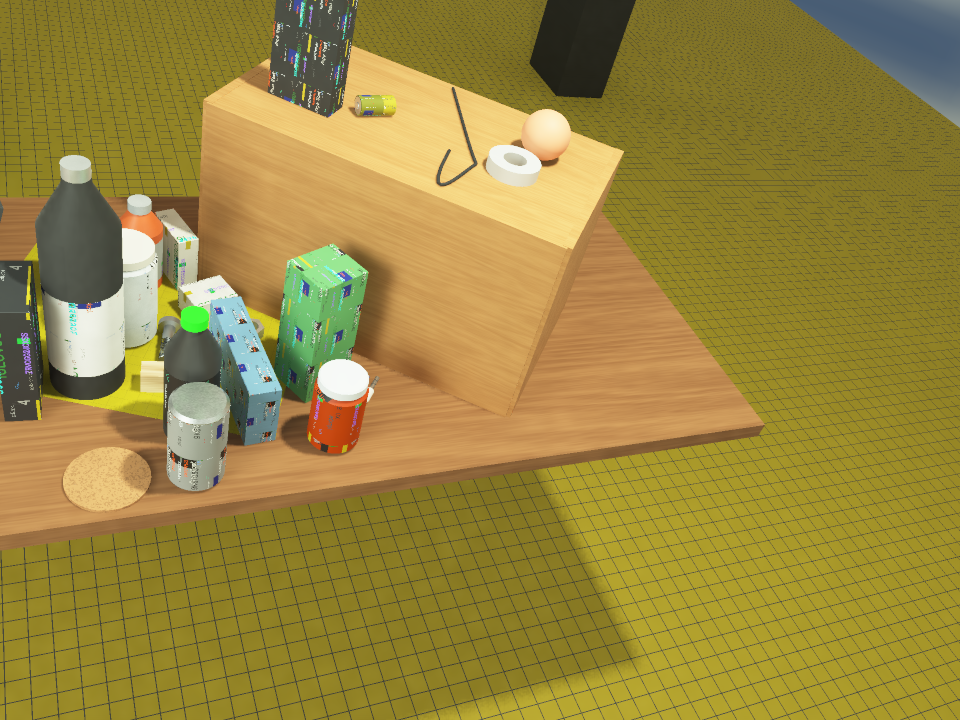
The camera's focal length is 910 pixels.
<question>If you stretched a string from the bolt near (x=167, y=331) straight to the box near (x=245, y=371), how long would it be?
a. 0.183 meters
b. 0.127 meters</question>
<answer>a. 0.183 meters</answer>
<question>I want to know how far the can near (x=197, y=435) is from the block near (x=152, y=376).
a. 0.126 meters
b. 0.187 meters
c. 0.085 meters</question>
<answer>b. 0.187 meters</answer>
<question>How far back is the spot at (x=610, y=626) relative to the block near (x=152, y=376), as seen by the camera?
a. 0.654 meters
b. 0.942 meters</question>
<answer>b. 0.942 meters</answer>
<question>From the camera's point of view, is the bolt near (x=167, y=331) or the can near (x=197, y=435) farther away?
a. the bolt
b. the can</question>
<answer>a. the bolt</answer>
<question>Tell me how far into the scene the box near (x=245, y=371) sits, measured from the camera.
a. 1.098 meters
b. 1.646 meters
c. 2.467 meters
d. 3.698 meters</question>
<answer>a. 1.098 meters</answer>
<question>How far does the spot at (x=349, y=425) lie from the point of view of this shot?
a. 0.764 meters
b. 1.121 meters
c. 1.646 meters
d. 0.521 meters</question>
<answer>b. 1.121 meters</answer>
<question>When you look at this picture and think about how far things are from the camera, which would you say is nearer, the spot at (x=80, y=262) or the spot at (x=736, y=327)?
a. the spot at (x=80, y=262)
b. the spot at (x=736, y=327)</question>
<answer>a. the spot at (x=80, y=262)</answer>
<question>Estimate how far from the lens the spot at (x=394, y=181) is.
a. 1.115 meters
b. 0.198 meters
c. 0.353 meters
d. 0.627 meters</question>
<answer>a. 1.115 meters</answer>
